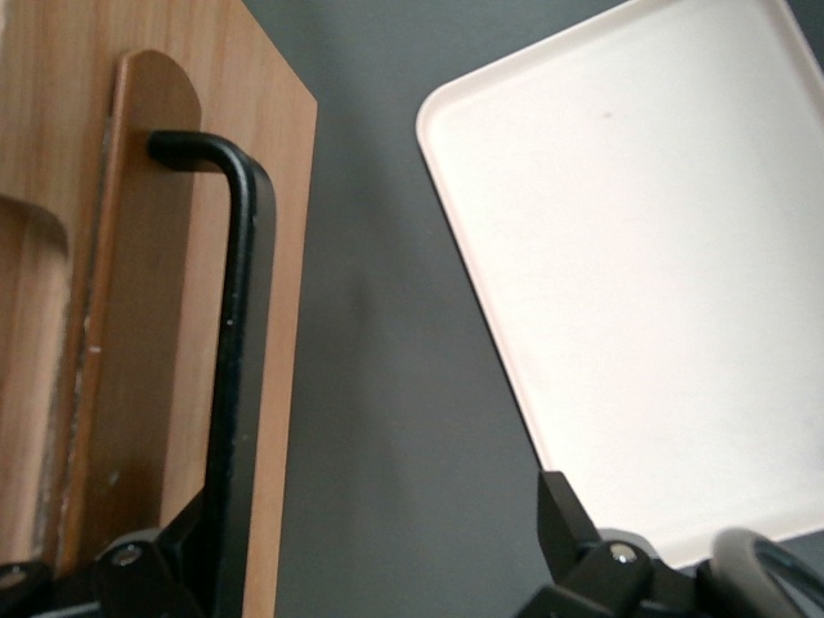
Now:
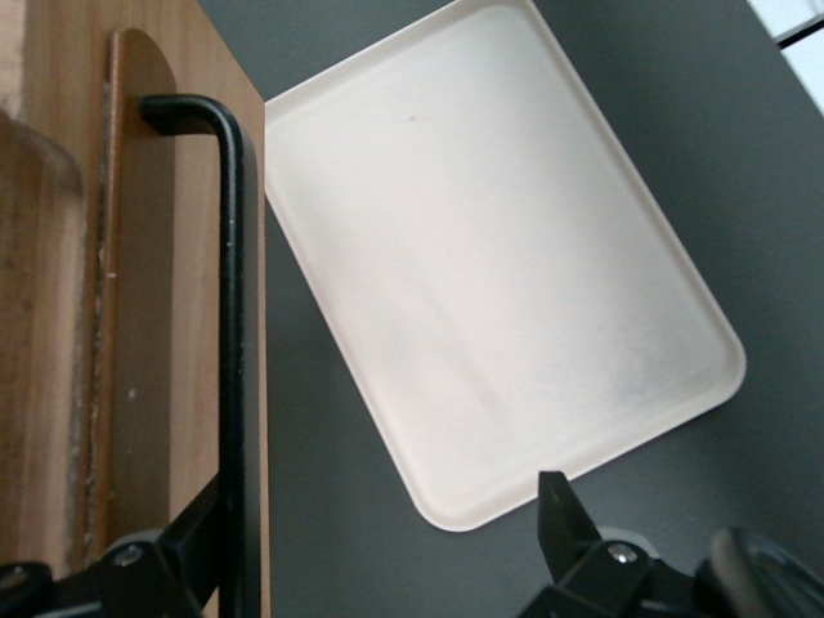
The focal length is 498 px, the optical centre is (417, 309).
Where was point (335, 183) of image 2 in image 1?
[514, 180]
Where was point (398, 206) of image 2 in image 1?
[583, 213]
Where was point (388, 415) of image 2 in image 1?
[547, 440]
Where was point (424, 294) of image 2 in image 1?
[603, 314]
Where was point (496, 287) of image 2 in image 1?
[687, 317]
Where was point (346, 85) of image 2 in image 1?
[537, 70]
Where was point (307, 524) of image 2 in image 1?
[446, 541]
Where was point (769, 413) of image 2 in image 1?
out of view
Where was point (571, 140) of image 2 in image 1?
[801, 156]
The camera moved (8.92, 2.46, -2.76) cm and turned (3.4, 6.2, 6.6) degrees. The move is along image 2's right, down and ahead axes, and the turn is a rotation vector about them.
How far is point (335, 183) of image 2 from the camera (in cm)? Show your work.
In image 1: (514, 180)
Lens distortion: small
With the camera's turn undone = (514, 180) rotated by (-3.4, -6.2, -6.6) degrees = (445, 206)
Disparity in x = 445 − 335 = 110 px
Pixels from centre = 445 − 417 = 28 px
Depth = (focal length × move right − pixels from centre × move ahead) ÷ disparity = (498 × 8.92 − 28 × (-2.76)) ÷ 110 = (4442.16 − (-77.28)) ÷ 110 = 4519.44 ÷ 110 = 41.1 cm
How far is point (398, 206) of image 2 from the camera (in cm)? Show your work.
In image 1: (583, 213)
Lens distortion: small
With the camera's turn undone = (583, 213) rotated by (-3.4, -6.2, -6.6) degrees = (514, 231)
Disparity in x = 514 − 398 = 116 px
Pixels from centre = 514 − 417 = 97 px
Depth = (focal length × move right − pixels from centre × move ahead) ÷ disparity = (498 × 8.92 − 97 × (-2.76)) ÷ 116 = (4442.16 − (-267.72)) ÷ 116 = 4709.88 ÷ 116 = 40.6 cm
